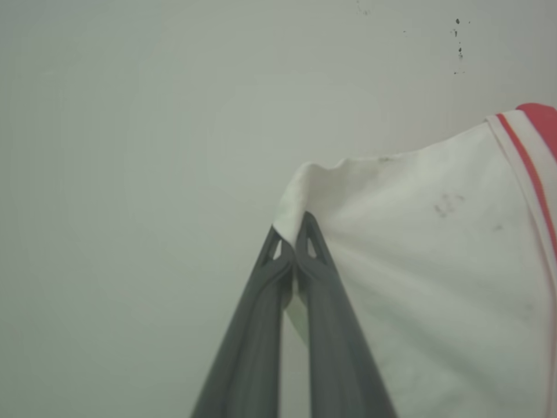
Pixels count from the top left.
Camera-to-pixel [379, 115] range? Roughly 28.7 cm.
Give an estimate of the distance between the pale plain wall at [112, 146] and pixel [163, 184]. Roughly 6.1 cm.
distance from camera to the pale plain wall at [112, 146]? Roughly 28.8 cm.
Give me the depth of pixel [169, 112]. Roughly 28.7 cm.
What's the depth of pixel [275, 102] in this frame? Roughly 28.8 cm.
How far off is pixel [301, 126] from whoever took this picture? Roughly 28.8 cm.
